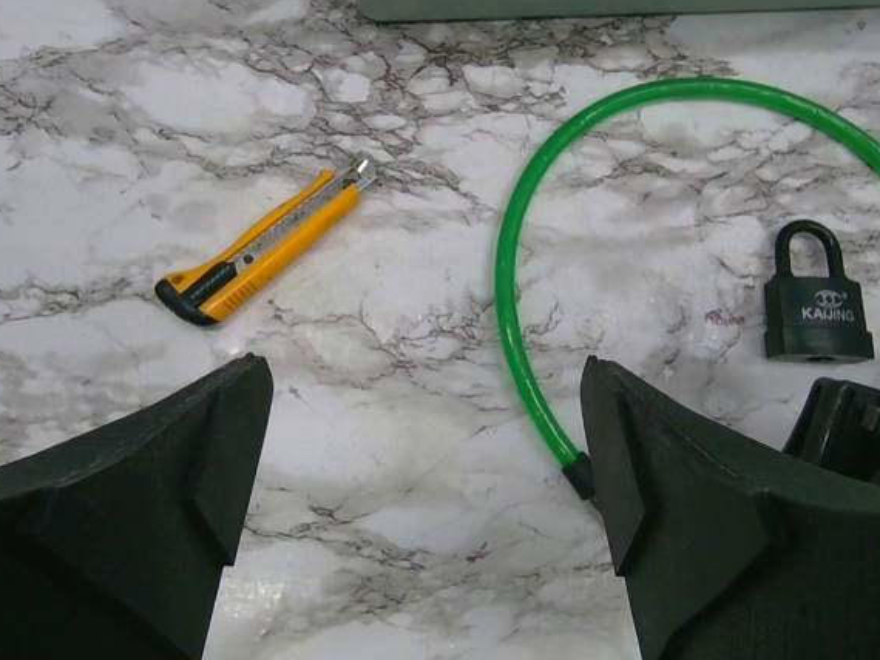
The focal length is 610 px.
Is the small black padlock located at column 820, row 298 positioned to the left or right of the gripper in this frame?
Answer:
Right
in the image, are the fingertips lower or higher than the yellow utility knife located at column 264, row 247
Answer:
Lower
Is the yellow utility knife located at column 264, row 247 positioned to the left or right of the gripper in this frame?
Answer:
Left
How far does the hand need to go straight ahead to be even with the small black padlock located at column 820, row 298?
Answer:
14.3 cm
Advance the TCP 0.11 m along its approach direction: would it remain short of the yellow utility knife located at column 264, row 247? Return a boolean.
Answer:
True
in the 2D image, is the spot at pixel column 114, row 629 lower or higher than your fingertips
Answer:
Lower
